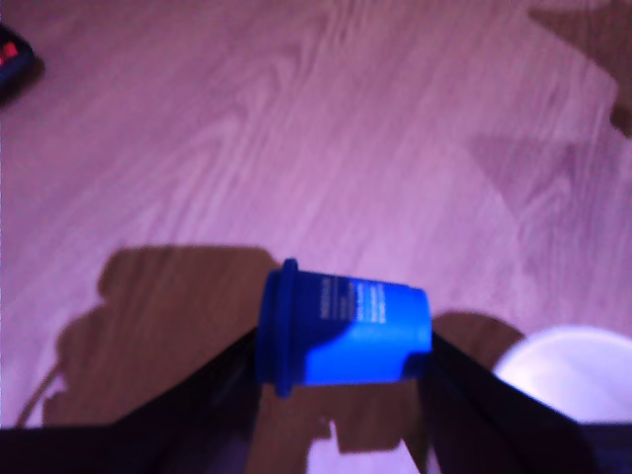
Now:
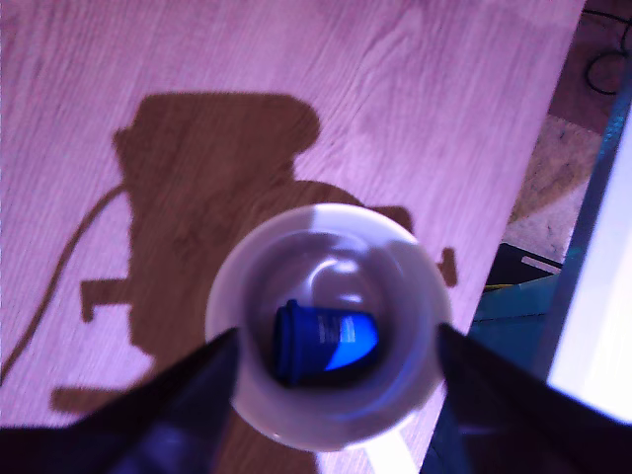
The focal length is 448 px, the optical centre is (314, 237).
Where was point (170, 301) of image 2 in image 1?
[344, 418]
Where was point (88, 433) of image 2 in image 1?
on the gripper
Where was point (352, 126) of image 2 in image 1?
[516, 268]
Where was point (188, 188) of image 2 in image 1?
hidden
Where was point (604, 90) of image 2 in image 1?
out of view
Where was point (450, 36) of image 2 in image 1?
[596, 201]
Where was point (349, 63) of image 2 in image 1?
[509, 213]
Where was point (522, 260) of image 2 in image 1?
hidden
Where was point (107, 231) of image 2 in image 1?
hidden
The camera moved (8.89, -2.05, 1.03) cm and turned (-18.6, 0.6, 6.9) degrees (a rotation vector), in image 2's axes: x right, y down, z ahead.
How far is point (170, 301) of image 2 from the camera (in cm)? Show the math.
Same point in image 1: (344, 418)
Lens distortion: small
Corrected for the turn = (344, 418) rotated by (18.6, -0.6, -6.9) degrees = (349, 260)
Parallax in x = 349 - 170 = 179 px
Pixels from centre = 349 - 314 = 35 px
Depth = (focal length * move right - pixels from centre * move ahead) / parallax = (448 * 8.89 - 35 * 1.03) / 179 = (3982.72 - 36.05) / 179 = 3946.67 / 179 = 22.0 cm
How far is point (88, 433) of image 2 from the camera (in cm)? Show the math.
Same point in image 1: it moves with the camera, so can't triangulate
Depth by eye: about 7.0 cm
